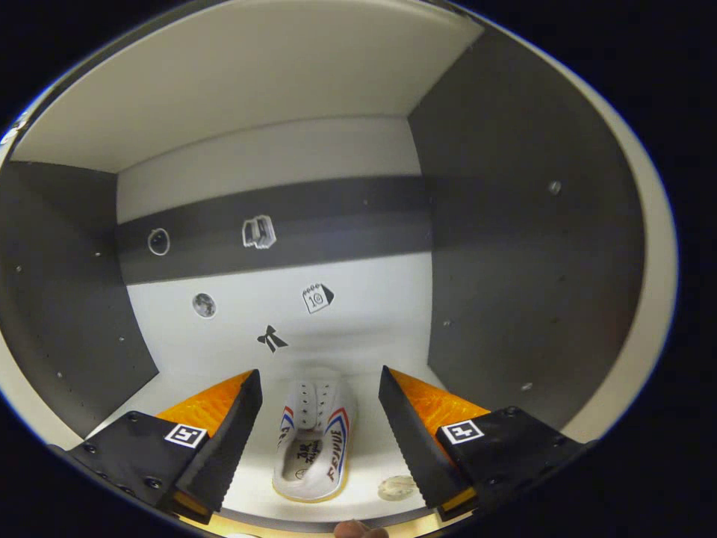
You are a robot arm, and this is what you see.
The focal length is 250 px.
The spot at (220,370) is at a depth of 11.8 in.
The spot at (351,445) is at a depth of 7.4 in.
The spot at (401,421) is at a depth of 3.7 in.
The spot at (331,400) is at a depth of 9.3 in.
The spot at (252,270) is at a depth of 11.3 in.
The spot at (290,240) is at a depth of 11.4 in.
